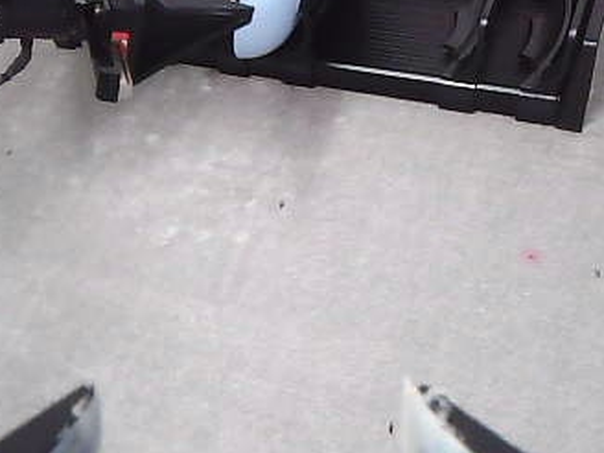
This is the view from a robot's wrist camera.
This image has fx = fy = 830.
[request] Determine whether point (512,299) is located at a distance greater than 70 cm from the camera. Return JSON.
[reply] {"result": false}
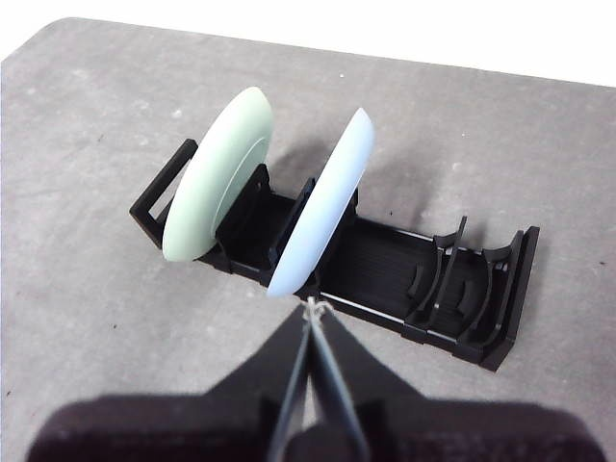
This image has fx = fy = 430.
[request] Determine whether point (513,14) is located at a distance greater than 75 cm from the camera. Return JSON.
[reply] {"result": false}
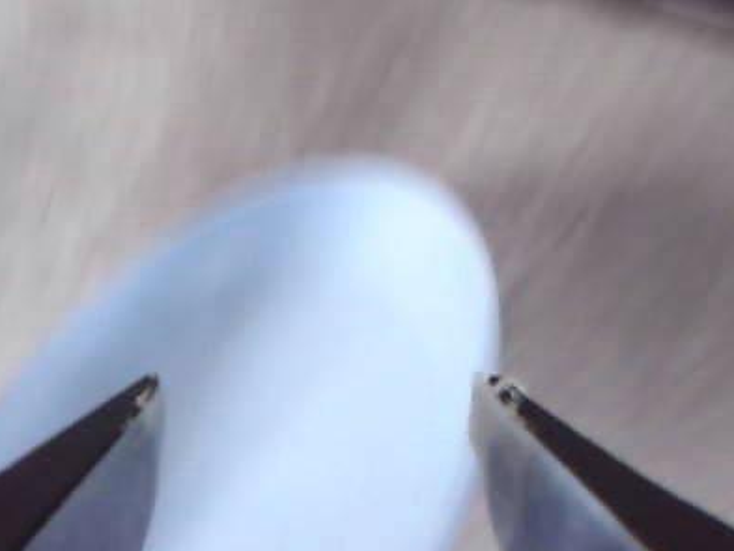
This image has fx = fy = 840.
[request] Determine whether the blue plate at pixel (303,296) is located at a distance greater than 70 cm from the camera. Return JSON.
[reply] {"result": false}
